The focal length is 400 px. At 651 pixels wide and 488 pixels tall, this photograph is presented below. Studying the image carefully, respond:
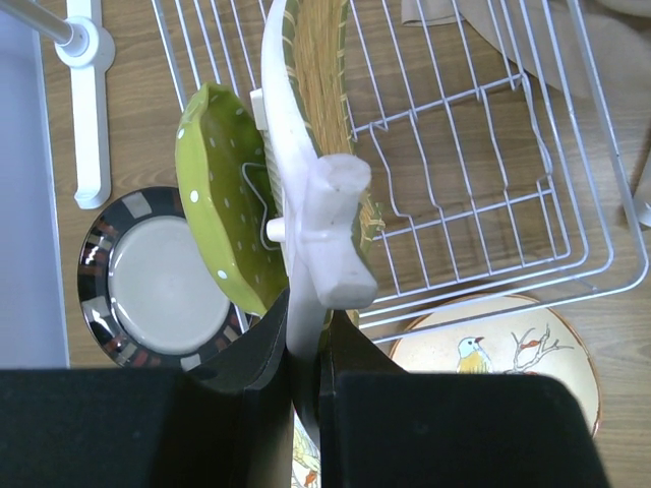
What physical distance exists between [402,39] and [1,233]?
0.51m

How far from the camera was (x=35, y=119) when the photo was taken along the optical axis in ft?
1.69

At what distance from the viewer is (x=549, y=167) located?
0.38 metres

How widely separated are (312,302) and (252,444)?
0.03m

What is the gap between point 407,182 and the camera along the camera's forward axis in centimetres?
41.2

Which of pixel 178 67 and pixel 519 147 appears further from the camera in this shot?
pixel 178 67

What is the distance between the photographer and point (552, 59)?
1.081 ft

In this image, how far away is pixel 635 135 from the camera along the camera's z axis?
1.215 ft

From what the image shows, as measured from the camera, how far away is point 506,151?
392 mm

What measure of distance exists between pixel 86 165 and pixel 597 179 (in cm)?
54.6

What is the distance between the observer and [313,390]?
104mm

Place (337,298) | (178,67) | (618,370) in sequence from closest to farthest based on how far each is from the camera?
1. (337,298)
2. (618,370)
3. (178,67)

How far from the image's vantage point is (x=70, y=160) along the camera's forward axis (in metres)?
0.49

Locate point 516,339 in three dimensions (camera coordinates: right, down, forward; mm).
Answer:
(186, 89, 392)

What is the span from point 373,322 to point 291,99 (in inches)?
14.26

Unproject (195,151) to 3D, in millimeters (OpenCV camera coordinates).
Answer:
(-80, -59, 240)

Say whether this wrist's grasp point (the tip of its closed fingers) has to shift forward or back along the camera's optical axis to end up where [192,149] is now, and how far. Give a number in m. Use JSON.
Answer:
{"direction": "forward", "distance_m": 0.092}

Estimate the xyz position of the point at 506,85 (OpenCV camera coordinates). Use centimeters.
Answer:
(17.5, -16.0, 38.8)

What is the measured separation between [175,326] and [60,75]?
1.112 feet

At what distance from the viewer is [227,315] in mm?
447

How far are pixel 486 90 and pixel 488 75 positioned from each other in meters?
0.01

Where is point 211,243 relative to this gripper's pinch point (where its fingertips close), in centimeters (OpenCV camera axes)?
(-6.5, -2.2, 9.5)

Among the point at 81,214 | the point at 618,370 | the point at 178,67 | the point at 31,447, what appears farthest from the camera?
the point at 81,214

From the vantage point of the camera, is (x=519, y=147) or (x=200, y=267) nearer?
(x=519, y=147)

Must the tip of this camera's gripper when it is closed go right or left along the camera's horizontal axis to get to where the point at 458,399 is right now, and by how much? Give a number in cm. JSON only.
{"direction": "right", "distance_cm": 1.7}

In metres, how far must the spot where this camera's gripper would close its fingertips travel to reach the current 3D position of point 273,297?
0.16

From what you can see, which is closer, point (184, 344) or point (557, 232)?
point (557, 232)
